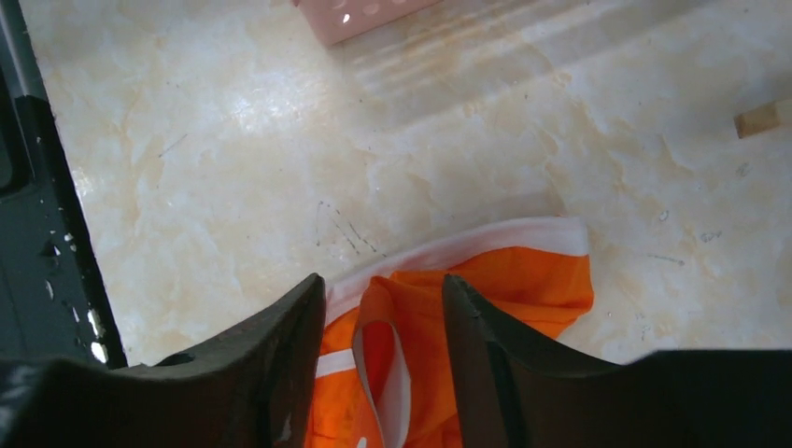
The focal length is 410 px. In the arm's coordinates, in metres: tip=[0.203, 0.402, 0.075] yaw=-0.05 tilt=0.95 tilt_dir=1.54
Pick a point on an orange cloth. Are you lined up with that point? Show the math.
Orange cloth: at (534, 282)
Spot straight below the gripper: (387, 280)
Error right in the picture ≈ 0.065 m
Error up in the picture ≈ -0.001 m
Picture right, in the arm's axes = (cos(yaw), sin(yaw)) = (cos(-0.05), sin(-0.05)) = (0.999, -0.050)
Picture up, in the arm's axes = (-sin(yaw), cos(yaw)) = (0.050, 0.999)
Move = error right · picture right + error up · picture up = 0.065 · (0.999, -0.050) + (-0.001) · (0.050, 0.999) = (0.065, -0.004) m
New position = tip + move = (0.203, 0.402) + (0.065, -0.004) = (0.268, 0.398) m
Length of the move = √(0.065² + (-0.004)²) = 0.065 m
Lined up (within 0.02 m)? 0.065 ≥ 0.02, so no
